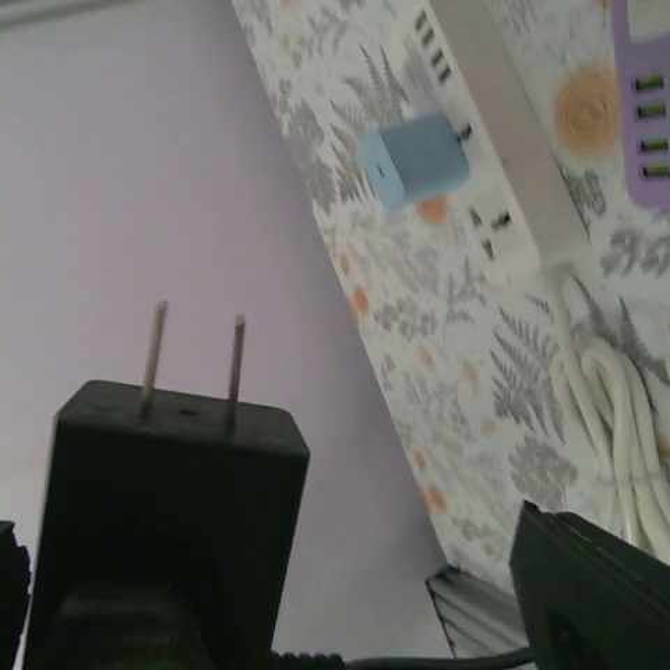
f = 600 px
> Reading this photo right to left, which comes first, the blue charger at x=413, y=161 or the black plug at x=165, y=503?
the blue charger
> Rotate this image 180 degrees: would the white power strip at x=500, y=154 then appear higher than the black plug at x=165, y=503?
no
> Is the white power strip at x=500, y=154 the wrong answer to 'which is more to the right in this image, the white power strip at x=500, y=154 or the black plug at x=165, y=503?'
no
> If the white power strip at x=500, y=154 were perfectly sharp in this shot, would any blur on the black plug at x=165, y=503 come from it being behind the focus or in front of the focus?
in front of the focus
